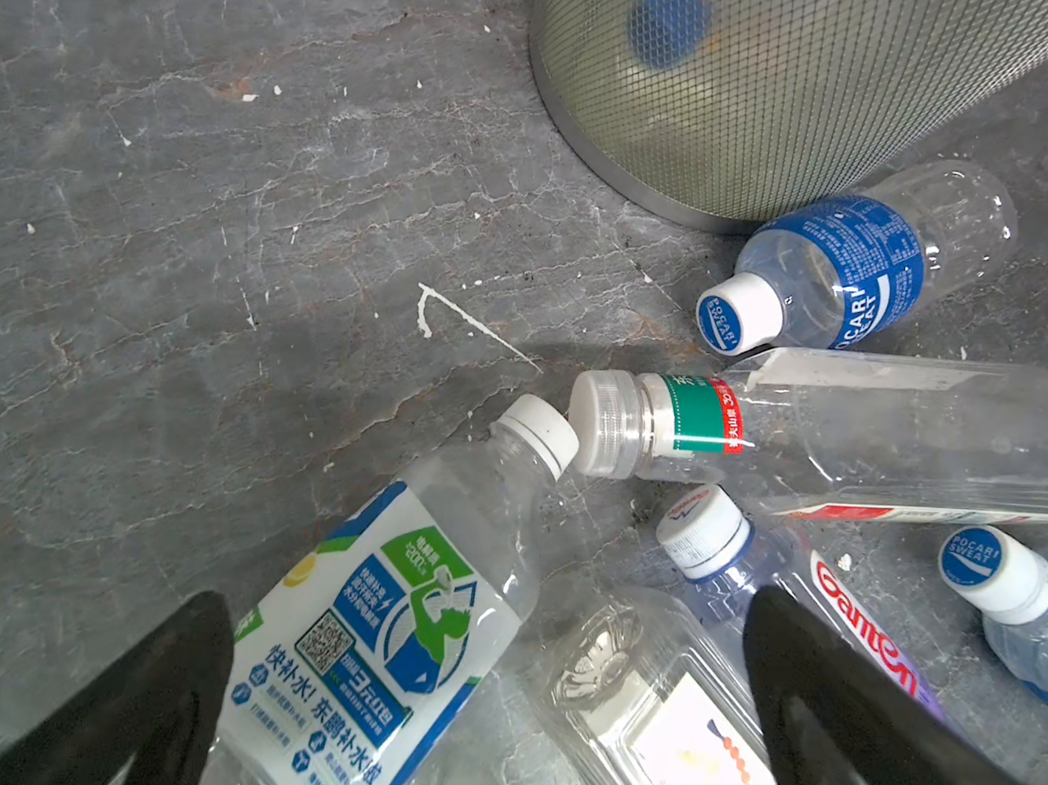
If the bird-labelled bottle at 367,647 were packed so it is in the same image column as the blue-labelled bottle at 838,267, would that mean pushing it right?
Yes
Cropping steadily from the left border, which object starts losing pixels first: the bird-labelled bottle at 367,647 or the blue-labelled bottle at 838,267?
The bird-labelled bottle
A robot must accept the correct claim about distance to the camera. Which does it accept: the bird-labelled bottle at 367,647 is nearer or the blue-labelled bottle at 838,267 is nearer?
The bird-labelled bottle is nearer
